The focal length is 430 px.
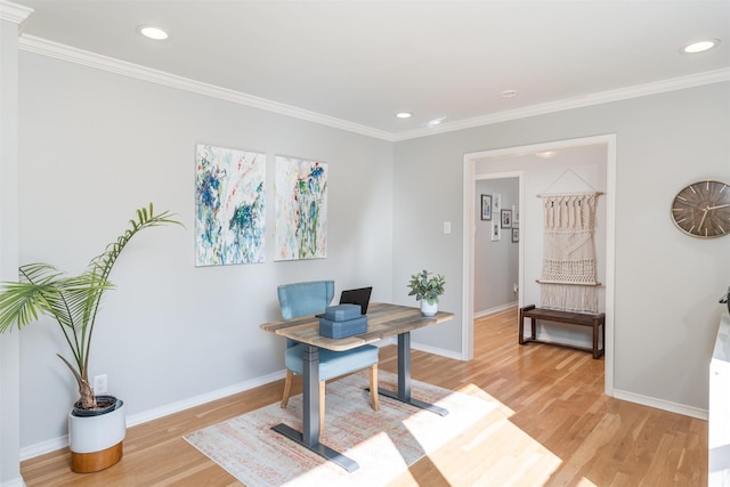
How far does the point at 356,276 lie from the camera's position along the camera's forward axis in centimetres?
459

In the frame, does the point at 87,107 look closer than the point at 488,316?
Yes

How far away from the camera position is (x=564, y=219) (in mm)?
5121

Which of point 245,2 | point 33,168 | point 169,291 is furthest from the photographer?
point 169,291

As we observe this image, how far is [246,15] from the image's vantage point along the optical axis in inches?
88.3

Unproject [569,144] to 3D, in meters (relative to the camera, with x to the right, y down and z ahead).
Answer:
(1.73, -0.84, 3.68)

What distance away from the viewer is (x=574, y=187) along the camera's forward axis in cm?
505

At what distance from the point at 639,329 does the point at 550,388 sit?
850 mm

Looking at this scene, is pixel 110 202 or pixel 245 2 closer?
pixel 245 2

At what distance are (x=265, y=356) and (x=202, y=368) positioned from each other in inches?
22.3

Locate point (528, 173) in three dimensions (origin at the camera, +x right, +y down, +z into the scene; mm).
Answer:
(2066, -878, 5488)

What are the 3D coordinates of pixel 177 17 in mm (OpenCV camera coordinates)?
(-978, -1177, 2266)

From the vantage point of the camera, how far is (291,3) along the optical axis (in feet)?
6.97

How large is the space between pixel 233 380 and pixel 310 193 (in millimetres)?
1762

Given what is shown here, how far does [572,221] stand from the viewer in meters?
5.06

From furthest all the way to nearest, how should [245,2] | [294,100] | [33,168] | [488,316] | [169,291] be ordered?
[488,316] → [294,100] → [169,291] → [33,168] → [245,2]

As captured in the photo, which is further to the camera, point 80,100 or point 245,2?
point 80,100

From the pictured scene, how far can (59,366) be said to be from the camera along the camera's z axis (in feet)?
8.67

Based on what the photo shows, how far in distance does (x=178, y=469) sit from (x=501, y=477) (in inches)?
70.0

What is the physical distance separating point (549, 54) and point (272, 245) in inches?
99.2

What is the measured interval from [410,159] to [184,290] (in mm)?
2781

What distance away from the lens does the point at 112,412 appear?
2.43 metres

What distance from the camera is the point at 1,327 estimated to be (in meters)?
1.96
